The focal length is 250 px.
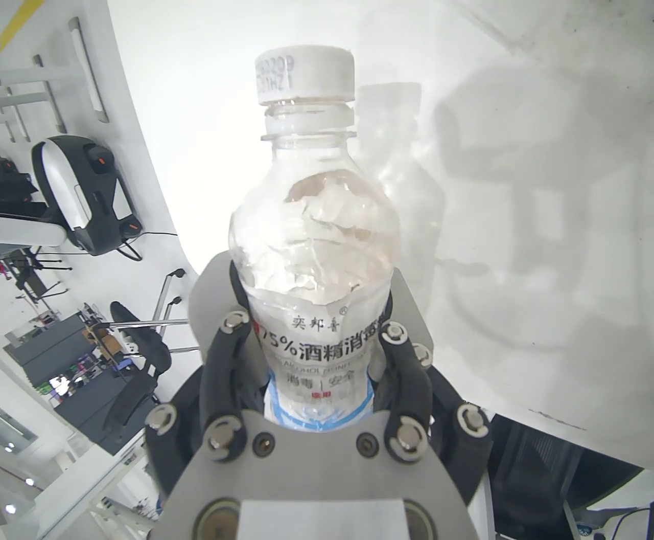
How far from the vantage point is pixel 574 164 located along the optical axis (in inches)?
3.47

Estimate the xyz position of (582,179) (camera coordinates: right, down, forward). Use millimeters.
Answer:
(105, -37, 89)

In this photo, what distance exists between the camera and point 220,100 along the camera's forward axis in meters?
0.153

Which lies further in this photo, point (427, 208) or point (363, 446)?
point (427, 208)

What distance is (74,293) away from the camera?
12.967 feet

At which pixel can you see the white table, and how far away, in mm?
(512, 152), 97 mm

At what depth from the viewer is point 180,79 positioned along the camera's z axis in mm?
159

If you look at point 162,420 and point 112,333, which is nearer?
point 162,420

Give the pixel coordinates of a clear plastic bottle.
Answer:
[311, 230]

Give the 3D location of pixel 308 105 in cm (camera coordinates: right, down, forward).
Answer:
(-0.3, -4.7, 6.7)

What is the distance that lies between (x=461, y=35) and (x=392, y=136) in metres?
0.044

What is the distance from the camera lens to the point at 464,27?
0.277ft

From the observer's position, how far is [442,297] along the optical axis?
0.147 meters

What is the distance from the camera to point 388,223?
3.21 inches

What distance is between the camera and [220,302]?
0.096 metres

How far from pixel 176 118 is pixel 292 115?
0.167 m

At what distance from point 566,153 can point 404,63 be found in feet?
0.247

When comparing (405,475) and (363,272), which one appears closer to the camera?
(405,475)

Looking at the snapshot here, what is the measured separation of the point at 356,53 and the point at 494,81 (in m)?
0.060
